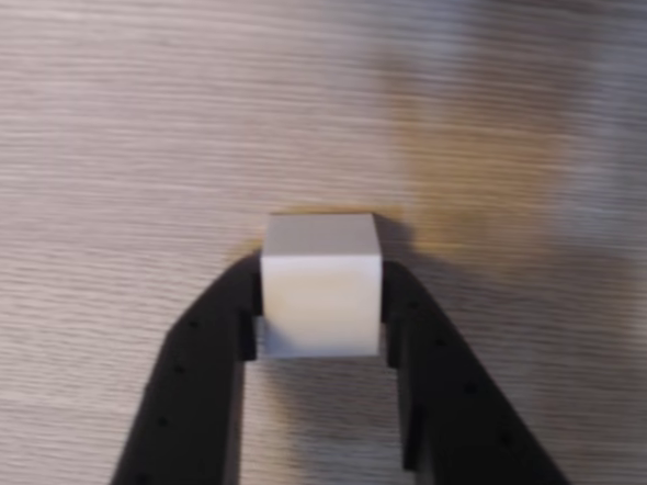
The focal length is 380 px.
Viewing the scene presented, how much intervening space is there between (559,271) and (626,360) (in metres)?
0.043

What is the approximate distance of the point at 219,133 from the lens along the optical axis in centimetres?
12.3

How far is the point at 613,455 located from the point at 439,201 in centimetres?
11.8

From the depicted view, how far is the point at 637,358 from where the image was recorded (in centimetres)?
13.9

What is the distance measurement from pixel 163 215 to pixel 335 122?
0.208 ft

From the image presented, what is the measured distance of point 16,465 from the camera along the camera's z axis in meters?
0.128

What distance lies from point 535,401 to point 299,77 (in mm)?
139

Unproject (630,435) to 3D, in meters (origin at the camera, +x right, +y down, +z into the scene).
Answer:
(0.115, 0.072, 0.141)

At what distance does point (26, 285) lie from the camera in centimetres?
12.4

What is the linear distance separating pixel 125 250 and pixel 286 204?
55 mm

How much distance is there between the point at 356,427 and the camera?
140mm

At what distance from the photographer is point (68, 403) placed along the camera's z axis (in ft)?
0.419

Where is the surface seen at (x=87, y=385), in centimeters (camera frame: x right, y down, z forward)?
(-8.0, 4.8, 12.8)

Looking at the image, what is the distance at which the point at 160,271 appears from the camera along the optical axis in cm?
12.6

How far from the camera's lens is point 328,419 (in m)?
0.139

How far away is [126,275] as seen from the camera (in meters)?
0.125

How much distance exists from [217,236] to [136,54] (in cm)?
6.2

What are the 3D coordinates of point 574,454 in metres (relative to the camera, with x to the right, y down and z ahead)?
(0.093, 0.079, 0.141)
